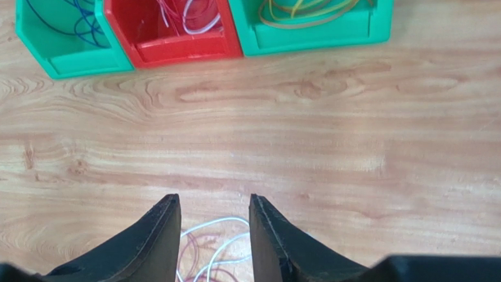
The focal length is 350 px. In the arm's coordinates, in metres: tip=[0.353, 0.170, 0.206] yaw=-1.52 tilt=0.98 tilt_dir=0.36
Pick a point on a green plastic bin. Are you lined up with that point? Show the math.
Green plastic bin: at (360, 27)
Going straight down, the gripper lands at: (301, 188)
Error right in the image ≈ 0.056 m
Error up in the image ≈ 0.127 m
Image right, in the arm's axes = (cos(yaw), sin(yaw)) = (cos(-1.52), sin(-1.52)) = (0.051, -0.999)
Image up, in the arm's axes = (-sin(yaw), cos(yaw)) = (0.999, 0.051)
Move = error right · image right + error up · image up = 0.056 · (0.051, -0.999) + 0.127 · (0.999, 0.051) = (0.130, -0.049) m
Goal = tip + move = (0.353, 0.170) + (0.130, -0.049) = (0.483, 0.121) m
Length of the move = √(0.130² + (-0.049)²) = 0.139 m
Lined up (within 0.02 m)? 0.139 ≥ 0.02, so no
